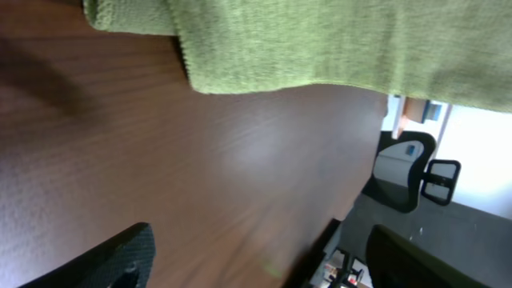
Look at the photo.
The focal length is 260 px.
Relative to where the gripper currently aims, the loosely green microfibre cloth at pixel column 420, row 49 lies 10 cm to the right and 6 cm up.
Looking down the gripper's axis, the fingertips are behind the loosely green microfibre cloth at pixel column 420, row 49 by 10 cm.
